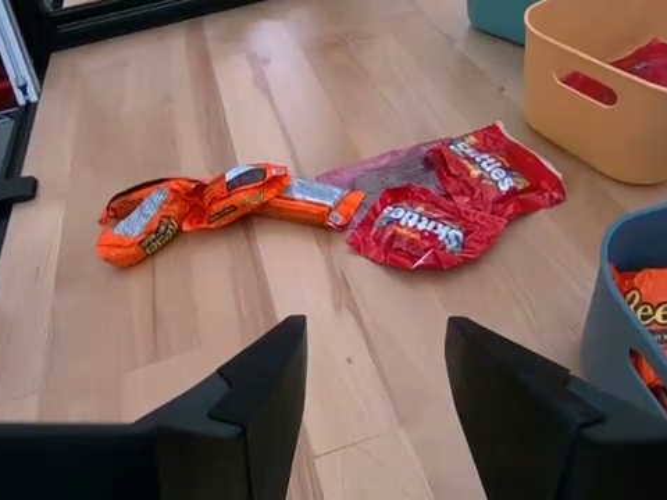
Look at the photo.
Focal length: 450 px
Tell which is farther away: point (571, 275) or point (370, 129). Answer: Point (370, 129).
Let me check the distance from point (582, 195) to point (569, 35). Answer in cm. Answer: 13.7 centimetres.
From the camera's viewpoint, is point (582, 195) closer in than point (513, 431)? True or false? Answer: False.
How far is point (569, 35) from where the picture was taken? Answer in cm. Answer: 34.7 centimetres.
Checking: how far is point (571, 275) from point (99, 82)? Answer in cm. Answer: 49.3 centimetres.
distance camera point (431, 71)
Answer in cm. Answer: 42.4 centimetres.
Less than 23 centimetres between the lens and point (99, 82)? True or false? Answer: False.
